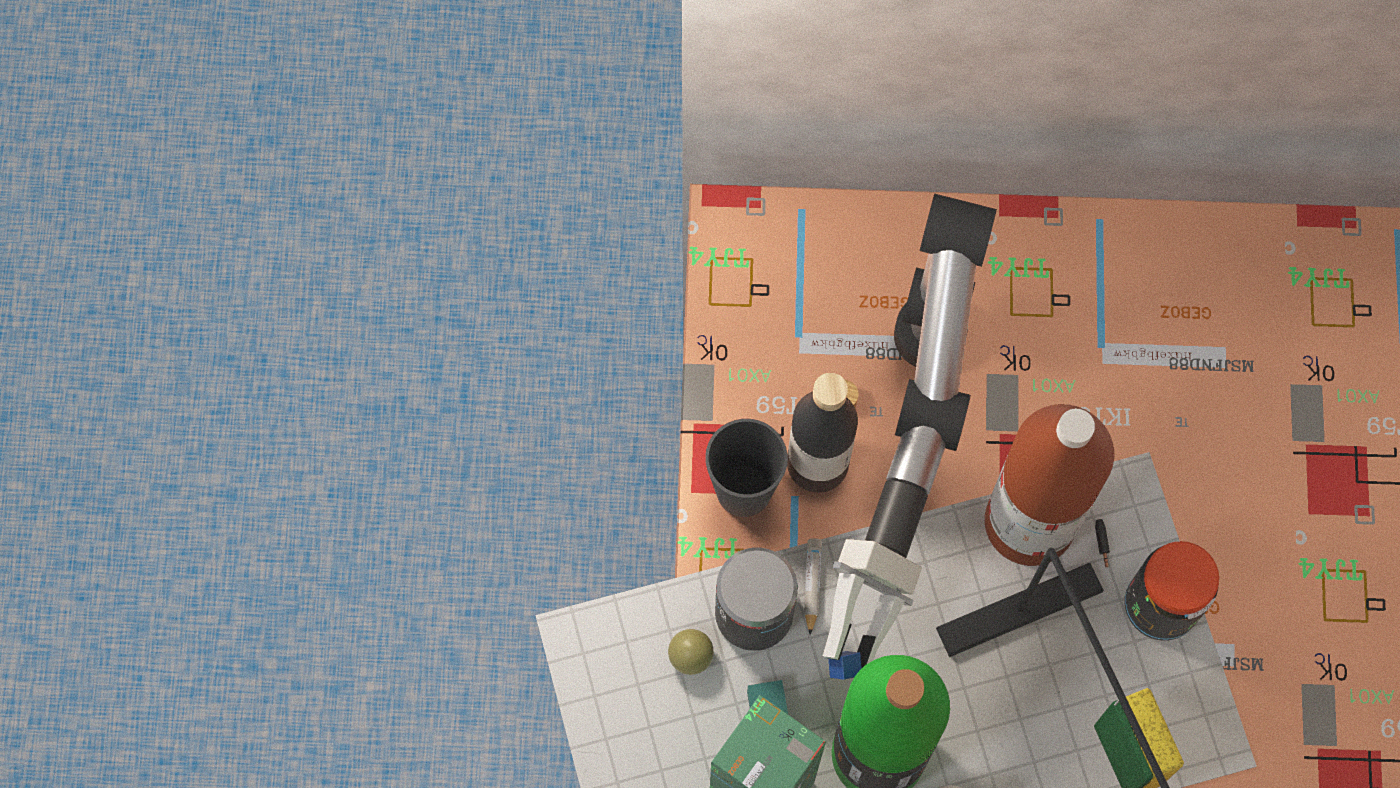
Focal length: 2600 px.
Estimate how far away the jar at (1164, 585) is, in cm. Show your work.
Real span ≈ 6.9 cm
Opposite edges: (1140, 568), (1204, 613)
Span in pixels = √((1204 - 1140)² + (613 - 568)²) = 78 px
Depth = focal length × real span / span in pixels = 2600 × 6.9 / 78 = 230.0 cm
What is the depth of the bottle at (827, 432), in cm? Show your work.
Real span ≈ 5.8 cm
Opposite edges: (791, 426), (854, 438)
Span in pixels = √((854 - 791)² + (438 - 426)²) = 64 px
Depth = focal length × real span / span in pixels = 2600 × 5.8 / 64 = 235.6 cm
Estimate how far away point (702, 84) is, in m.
2.533
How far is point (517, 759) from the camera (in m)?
3.253
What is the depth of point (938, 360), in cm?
232.1
